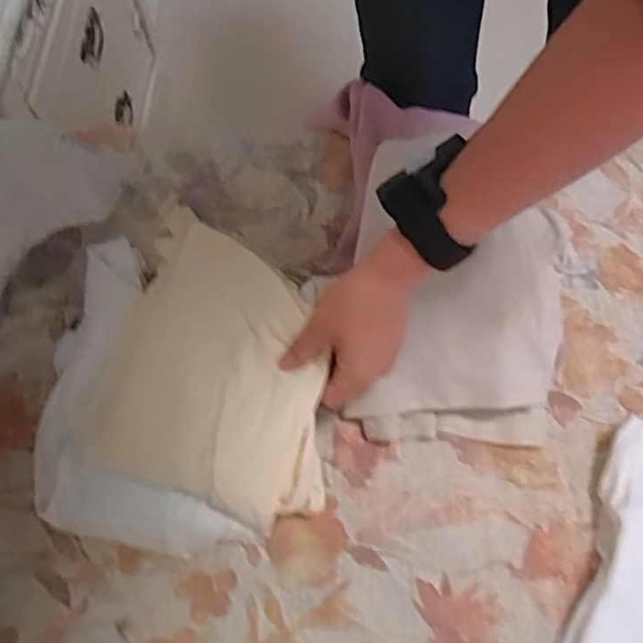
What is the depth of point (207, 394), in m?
0.479
